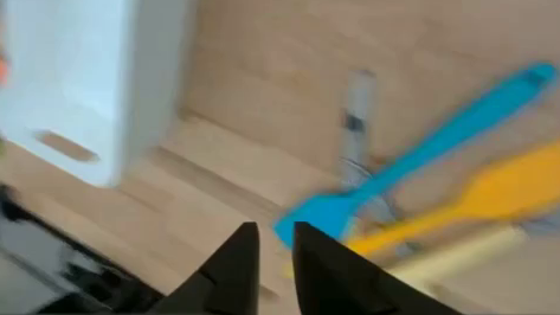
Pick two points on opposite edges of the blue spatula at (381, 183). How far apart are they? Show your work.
True size: about 21.0 cm
Edge pixels: (285, 242), (558, 75)
Size in pixels = sqrt((558 - 285)^2 + (242 - 75)^2) = 320 px
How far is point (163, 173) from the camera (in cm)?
36.4
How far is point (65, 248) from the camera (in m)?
0.49
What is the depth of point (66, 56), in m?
0.34
